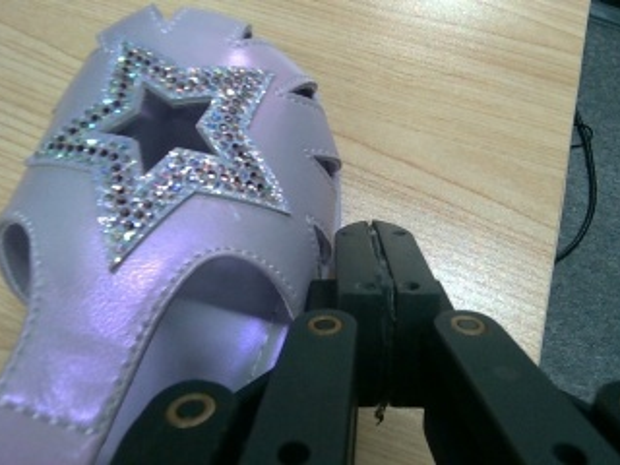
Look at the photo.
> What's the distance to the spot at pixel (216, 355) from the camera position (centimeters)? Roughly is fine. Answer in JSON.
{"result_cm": 9}
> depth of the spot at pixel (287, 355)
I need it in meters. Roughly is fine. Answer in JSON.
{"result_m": 0.06}
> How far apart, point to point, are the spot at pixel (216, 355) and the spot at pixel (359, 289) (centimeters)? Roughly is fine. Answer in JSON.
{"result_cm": 4}
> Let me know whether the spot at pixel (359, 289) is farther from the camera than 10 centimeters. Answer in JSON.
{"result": false}
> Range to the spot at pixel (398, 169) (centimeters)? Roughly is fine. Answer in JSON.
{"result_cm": 13}
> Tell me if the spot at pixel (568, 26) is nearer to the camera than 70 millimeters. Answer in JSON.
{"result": false}
